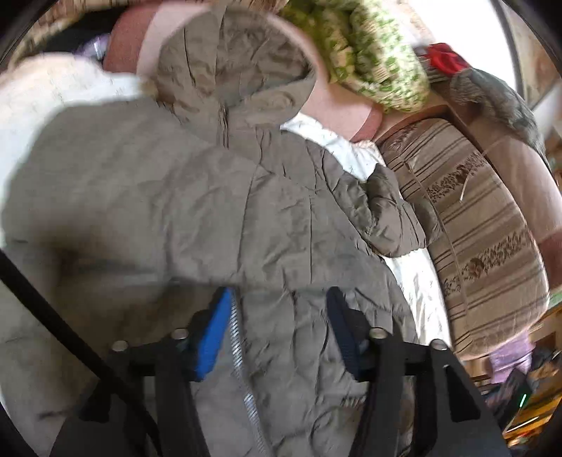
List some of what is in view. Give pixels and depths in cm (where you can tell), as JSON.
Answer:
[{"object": "zip", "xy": [237, 338], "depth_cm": 16.5}, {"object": "black cable", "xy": [60, 327]}]

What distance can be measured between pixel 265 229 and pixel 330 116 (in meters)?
0.453

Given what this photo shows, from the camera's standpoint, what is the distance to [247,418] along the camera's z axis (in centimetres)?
12.5

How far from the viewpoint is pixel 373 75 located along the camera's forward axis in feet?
1.193

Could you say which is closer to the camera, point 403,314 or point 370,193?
point 403,314

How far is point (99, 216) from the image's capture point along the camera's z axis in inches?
5.55

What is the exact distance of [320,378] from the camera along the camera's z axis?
171 millimetres

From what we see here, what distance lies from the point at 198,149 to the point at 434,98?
809 mm

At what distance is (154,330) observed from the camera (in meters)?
0.128

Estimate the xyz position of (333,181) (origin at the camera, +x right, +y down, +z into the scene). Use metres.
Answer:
(0.094, -0.093, 0.360)

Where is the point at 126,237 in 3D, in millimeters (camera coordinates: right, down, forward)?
(-130, 2, 150)

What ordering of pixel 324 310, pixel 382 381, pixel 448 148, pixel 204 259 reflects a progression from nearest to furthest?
pixel 382 381
pixel 204 259
pixel 324 310
pixel 448 148

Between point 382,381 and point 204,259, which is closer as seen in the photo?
point 382,381

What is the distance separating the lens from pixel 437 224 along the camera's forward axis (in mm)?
500

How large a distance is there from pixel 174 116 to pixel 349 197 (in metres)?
0.301

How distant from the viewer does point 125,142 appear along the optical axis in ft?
0.600

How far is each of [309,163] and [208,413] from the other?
36.2 cm

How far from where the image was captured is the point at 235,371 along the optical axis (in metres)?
0.147
